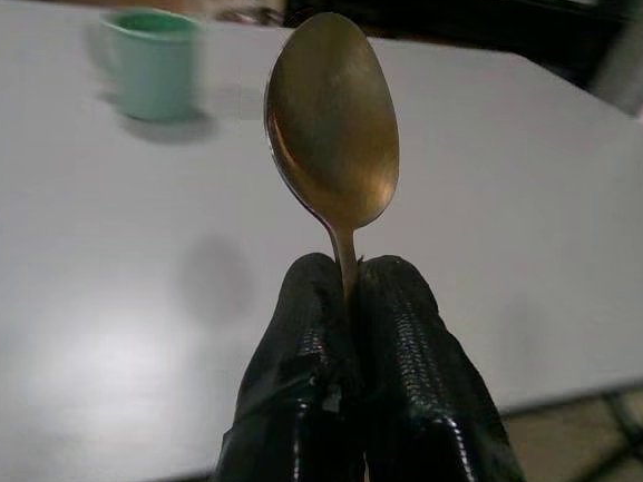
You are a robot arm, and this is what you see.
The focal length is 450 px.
Point to the gold spoon, then give the depth in inches. If something is missing from the image, reply "none".
column 333, row 124, 4.7 in
how far between the surface at column 327, row 173 and the surface at column 216, row 147
Measure in inches.
approx 11.7 in
